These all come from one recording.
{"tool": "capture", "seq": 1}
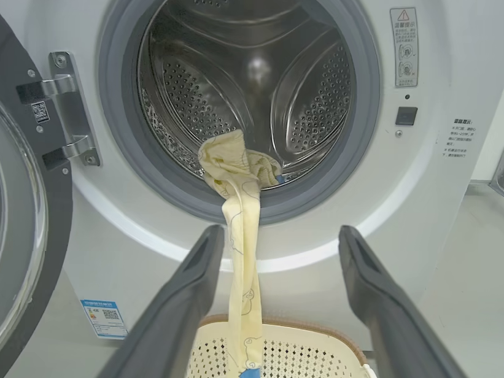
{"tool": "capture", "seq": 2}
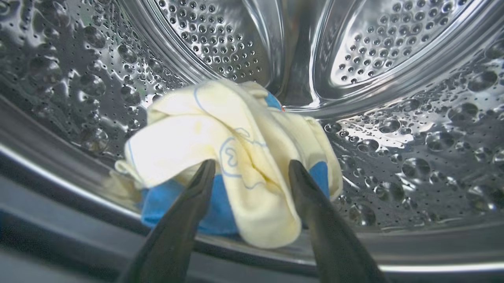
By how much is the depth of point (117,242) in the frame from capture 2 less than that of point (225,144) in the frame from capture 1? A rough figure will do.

40 cm.

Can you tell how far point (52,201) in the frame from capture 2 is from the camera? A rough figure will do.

About 9 cm.

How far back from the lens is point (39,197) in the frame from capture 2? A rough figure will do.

About 8 cm.

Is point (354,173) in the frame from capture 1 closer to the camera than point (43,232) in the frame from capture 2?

No.

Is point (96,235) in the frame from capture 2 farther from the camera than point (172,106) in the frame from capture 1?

No.

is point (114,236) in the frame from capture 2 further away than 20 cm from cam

No.

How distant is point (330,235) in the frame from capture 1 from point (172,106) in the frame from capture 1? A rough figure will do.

About 31 cm.

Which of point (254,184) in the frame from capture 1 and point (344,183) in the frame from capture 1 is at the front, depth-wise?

Point (344,183) in the frame from capture 1.

